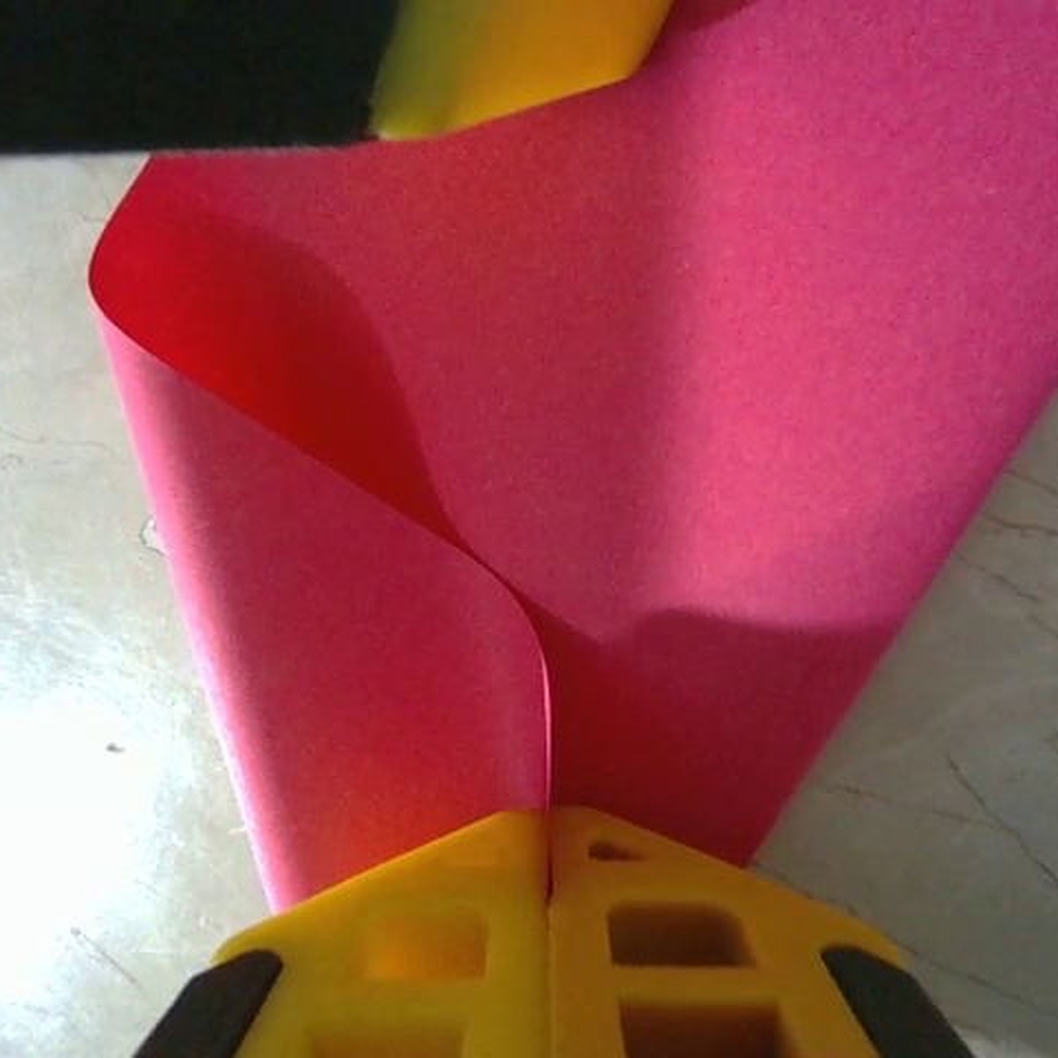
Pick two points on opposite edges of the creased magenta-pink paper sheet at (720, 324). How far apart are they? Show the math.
Actual size ≈ 6.1 cm
Endpoints: (644, 70), (839, 718)
Apparent size = √((839 - 644)² + (718 - 70)²) = 677 px
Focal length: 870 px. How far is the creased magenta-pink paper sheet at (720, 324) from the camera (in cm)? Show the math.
Distance = focal length × actual size / apparent size = 870 × 6.1 / 677 = 7.8 cm
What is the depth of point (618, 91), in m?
0.077
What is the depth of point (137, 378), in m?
0.108
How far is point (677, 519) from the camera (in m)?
0.082
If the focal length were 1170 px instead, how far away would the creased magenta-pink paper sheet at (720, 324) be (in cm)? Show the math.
Distance = focal length × actual size / apparent size = 1170 × 6.1 / 677 = 10.5 cm
